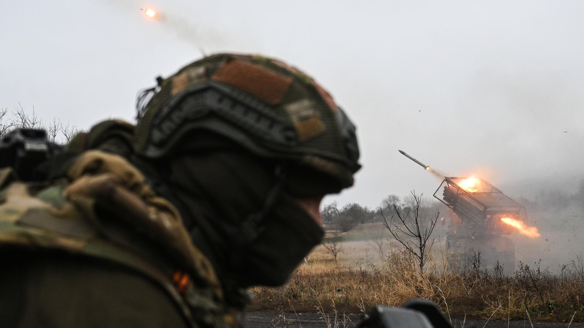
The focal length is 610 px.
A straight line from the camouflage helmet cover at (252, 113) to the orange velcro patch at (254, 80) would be 4.4 cm long.
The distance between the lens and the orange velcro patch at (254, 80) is 81.6 cm.
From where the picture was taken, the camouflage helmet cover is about 81.2 cm away.
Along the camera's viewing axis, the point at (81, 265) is 77.4 cm out.
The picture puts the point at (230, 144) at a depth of 81.0 cm.
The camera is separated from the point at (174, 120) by 81.3 cm.
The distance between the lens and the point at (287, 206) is 81.5 cm.
